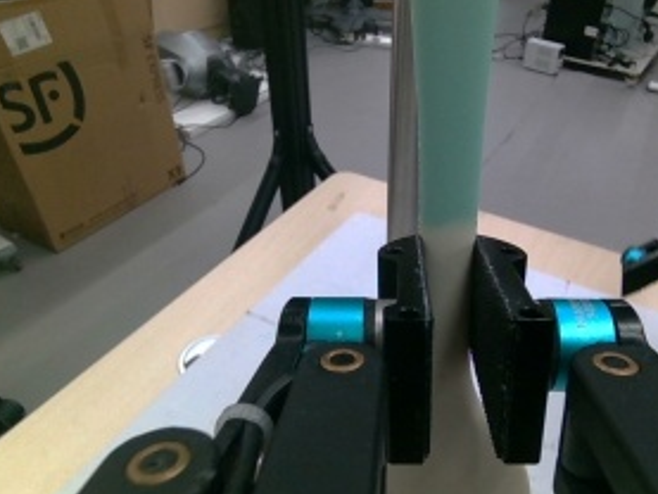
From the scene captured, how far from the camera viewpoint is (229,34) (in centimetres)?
324.1

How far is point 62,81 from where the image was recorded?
1.475 meters

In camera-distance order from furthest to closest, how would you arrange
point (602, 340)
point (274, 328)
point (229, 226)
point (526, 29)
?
point (526, 29)
point (229, 226)
point (274, 328)
point (602, 340)

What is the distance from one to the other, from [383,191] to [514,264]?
0.606m

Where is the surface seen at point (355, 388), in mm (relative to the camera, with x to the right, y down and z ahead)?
(3, 17, 62)

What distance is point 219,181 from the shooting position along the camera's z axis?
195.3 cm

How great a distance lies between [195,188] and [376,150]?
74.1 centimetres

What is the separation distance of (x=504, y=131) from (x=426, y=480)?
2.430 meters

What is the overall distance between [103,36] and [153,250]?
611 millimetres

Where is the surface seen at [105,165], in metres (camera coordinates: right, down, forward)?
(-0.668, -0.248, 1.667)

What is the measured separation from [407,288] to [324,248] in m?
0.487

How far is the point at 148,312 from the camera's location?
56.05 inches

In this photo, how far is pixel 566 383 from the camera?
0.234 feet

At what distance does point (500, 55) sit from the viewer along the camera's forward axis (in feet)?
10.498

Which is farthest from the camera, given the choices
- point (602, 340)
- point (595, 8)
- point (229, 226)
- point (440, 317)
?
point (595, 8)

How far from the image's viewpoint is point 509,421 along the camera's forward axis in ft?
0.235

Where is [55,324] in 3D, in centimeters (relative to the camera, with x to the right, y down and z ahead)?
(-68.6, 19.7, 140.2)

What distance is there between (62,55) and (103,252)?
55.0 centimetres

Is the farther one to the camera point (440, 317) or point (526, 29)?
point (526, 29)

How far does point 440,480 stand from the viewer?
95 millimetres

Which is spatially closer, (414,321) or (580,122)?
(414,321)

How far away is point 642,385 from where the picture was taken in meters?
0.059

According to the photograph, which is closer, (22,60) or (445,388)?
(445,388)
